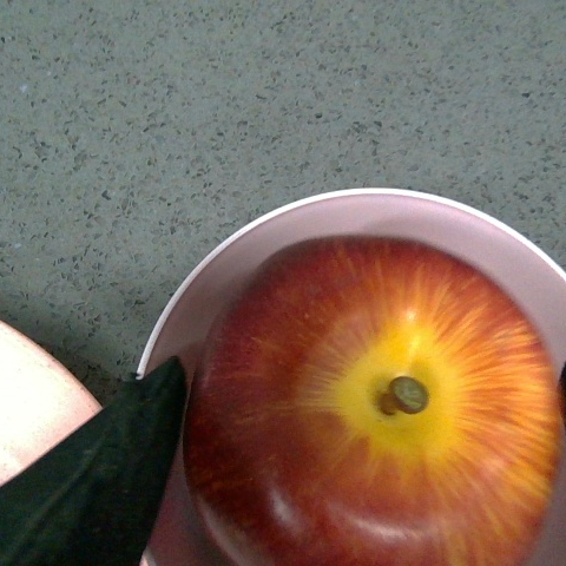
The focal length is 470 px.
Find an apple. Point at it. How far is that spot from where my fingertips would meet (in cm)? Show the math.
Where the fingertips would meet: at (371, 375), depth ≈ 10.2 cm
Apple: at (375, 415), depth ≈ 8.0 cm
Ahead = object depth − fingertip depth = 8.0 − 10.2 = -2.2 cm
Right of the fingertips ≈ -0.1 cm
Down from the fingertips ≈ 0.3 cm
Distance = √(ahead² + right² + down²) = √((-2.2)² + (-0.1)² + 0.3²) = 2.2 cm
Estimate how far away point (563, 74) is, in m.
0.209
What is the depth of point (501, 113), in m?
0.198
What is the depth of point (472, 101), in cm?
19.9
